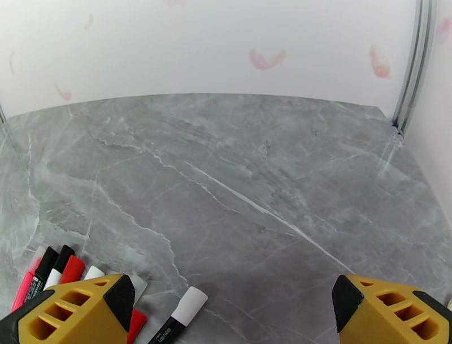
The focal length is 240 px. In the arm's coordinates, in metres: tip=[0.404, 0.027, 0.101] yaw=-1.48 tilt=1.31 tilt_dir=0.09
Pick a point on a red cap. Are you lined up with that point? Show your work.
Red cap: pixel (72, 268)
Where the gripper would land if it went straight down: (236, 330)
Offset right in the picture ~ -0.154 m
Offset up in the picture ~ 0.034 m
Picture right, in the arm's axes = (cos(yaw), sin(yaw)) = (cos(-1.48), sin(-1.48)) = (0.091, -0.996)
Picture up, in the arm's axes = (-sin(yaw), cos(yaw)) = (0.996, 0.091)
Move = offset right * picture right + offset up * picture up = -0.154 * (0.091, -0.996) + 0.034 * (0.996, 0.091) = (0.020, 0.156) m
Target = tip + move = (0.404, 0.027) + (0.020, 0.156) = (0.424, 0.183) m
Distance to move = sqrt(0.020**2 + 0.156**2) = 0.157 m
Lined up (within 0.02 m)? 0.157 >= 0.02, so no
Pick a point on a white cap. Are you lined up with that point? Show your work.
White cap: pixel (191, 304)
Where the gripper would land if it went straight down: (236, 330)
Offset right in the picture ~ -0.033 m
Offset up in the picture ~ 0.018 m
Picture right, in the arm's axes = (cos(yaw), sin(yaw)) = (cos(-1.48), sin(-1.48)) = (0.091, -0.996)
Picture up, in the arm's axes = (-sin(yaw), cos(yaw)) = (0.996, 0.091)
Move = offset right * picture right + offset up * picture up = -0.033 * (0.091, -0.996) + 0.018 * (0.996, 0.091) = (0.015, 0.035) m
Target = tip + move = (0.404, 0.027) + (0.015, 0.035) = (0.419, 0.062) m
Distance to move = sqrt(0.015**2 + 0.035**2) = 0.038 m
Lined up (within 0.02 m)? 0.038 >= 0.02, so no
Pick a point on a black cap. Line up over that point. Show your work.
Black cap: pixel (46, 261)
Where the gripper would land if it went straight down: (236, 330)
Offset right in the picture ~ -0.195 m
Offset up in the picture ~ 0.034 m
Picture right, in the arm's axes = (cos(yaw), sin(yaw)) = (cos(-1.48), sin(-1.48)) = (0.091, -0.996)
Picture up, in the arm's axes = (-sin(yaw), cos(yaw)) = (0.996, 0.091)
Move = offset right * picture right + offset up * picture up = -0.195 * (0.091, -0.996) + 0.034 * (0.996, 0.091) = (0.016, 0.197) m
Target = tip + move = (0.404, 0.027) + (0.016, 0.197) = (0.420, 0.224) m
Distance to move = sqrt(0.016**2 + 0.197**2) = 0.198 m
Lined up to begin with (within 0.02 m)? 0.198 >= 0.02, so no
